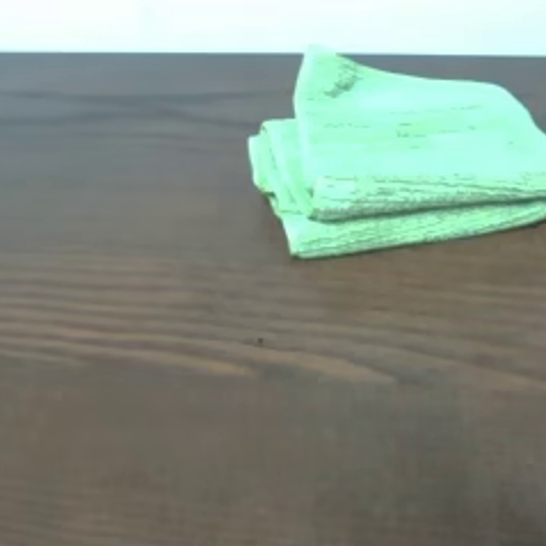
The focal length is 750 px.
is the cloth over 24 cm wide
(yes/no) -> No.
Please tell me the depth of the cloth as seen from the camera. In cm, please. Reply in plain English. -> The depth at the cloth is 37.7 cm.
